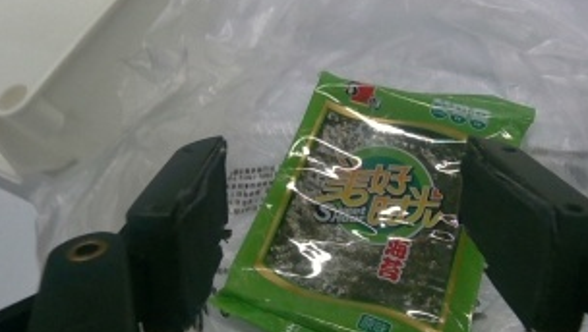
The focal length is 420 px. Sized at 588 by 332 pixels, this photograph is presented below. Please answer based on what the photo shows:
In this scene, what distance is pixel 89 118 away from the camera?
0.763ft

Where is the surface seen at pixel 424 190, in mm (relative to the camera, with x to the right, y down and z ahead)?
(60, 11, 193)

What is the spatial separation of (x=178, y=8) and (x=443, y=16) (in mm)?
143

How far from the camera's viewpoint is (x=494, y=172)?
0.084 m

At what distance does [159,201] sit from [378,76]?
205 millimetres

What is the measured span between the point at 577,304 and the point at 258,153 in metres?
0.191

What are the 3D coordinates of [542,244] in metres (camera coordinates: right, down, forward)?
(0.042, 0.013, 0.070)

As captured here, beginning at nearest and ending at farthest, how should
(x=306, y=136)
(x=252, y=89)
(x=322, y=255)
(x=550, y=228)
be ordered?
(x=550, y=228)
(x=322, y=255)
(x=306, y=136)
(x=252, y=89)

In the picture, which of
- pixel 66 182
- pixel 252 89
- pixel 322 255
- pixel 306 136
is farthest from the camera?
pixel 252 89

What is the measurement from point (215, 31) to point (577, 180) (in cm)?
20.4

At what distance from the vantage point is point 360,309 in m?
0.176

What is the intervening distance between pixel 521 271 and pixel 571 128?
0.167m

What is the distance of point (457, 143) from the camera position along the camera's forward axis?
0.656 ft

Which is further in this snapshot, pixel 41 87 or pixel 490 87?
pixel 490 87

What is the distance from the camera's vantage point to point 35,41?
0.349 m

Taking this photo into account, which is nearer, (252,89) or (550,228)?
(550,228)

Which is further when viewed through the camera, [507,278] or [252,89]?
[252,89]

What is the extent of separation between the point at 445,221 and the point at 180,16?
0.557 ft

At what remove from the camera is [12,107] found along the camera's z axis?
0.204 m

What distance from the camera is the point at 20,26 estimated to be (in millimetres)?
363

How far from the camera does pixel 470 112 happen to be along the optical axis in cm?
20.5

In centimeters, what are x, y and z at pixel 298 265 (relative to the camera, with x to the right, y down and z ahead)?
(0.2, 4.4, 19.1)

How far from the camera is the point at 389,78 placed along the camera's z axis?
252 mm
